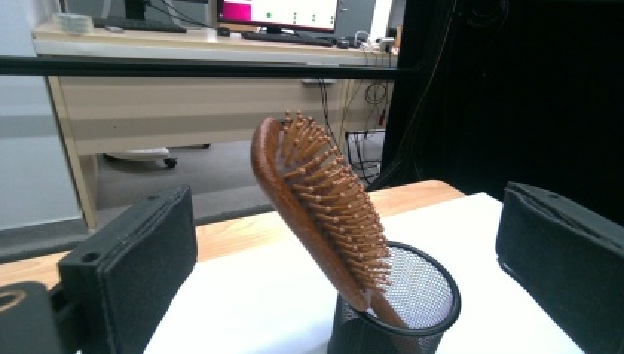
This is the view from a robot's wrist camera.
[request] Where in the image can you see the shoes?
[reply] Not visible.
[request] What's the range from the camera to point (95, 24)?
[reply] 1.184 metres.
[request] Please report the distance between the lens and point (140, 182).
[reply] 1.617 metres.
